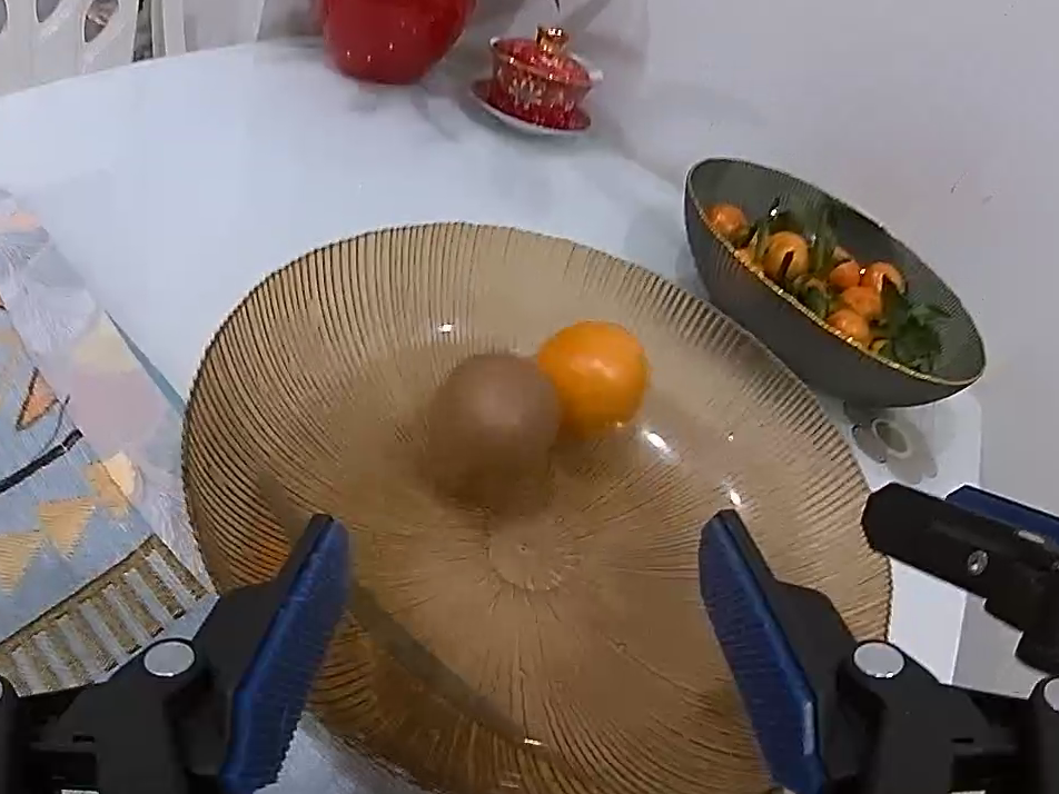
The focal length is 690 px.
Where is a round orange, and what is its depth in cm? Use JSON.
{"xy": [594, 375], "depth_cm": 29.6}
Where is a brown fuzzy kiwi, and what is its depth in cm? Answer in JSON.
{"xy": [492, 426], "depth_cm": 26.8}
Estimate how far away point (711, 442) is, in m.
0.326
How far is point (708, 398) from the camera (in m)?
0.332
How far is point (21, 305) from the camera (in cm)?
26.5
